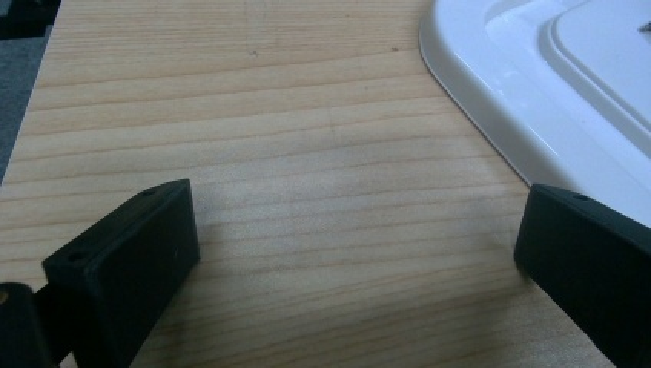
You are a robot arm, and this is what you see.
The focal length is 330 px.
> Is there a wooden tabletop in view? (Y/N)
Y
